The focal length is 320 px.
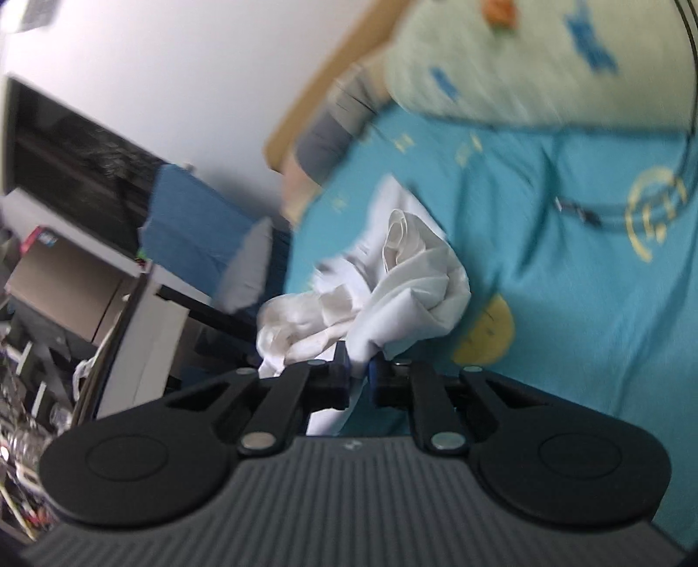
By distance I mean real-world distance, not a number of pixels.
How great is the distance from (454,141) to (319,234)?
379mm

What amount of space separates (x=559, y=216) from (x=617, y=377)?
0.523ft

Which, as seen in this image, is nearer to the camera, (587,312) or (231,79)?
(587,312)

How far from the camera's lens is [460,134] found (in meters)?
0.445

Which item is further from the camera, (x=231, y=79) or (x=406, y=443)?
(x=231, y=79)

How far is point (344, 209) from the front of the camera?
67.6 centimetres

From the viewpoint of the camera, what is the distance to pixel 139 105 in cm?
106.2

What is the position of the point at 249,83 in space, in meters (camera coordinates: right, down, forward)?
(-0.401, -0.721, 1.032)

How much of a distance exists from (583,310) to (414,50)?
1.228 ft

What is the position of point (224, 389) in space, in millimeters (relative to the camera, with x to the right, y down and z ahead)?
(-35, 31, 78)

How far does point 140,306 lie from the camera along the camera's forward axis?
82.1 cm

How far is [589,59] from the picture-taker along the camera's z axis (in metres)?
0.169

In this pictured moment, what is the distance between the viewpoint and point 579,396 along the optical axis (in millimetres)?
174

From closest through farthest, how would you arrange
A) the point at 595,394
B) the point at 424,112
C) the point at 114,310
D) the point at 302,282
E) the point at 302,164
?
the point at 595,394
the point at 424,112
the point at 302,282
the point at 302,164
the point at 114,310

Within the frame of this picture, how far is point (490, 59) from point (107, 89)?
5.198 ft

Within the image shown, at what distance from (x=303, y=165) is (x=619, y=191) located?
77.1 centimetres

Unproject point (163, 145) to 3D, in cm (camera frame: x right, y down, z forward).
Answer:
(-88.3, -58.8, 122.0)

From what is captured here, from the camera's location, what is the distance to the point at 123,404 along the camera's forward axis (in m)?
0.637

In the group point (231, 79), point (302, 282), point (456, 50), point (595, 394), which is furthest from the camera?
point (231, 79)

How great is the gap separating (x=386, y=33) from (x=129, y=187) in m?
1.556

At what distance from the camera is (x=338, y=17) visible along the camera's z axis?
2.784 ft

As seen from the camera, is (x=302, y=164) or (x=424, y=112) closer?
(x=424, y=112)

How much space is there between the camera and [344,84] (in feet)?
2.424
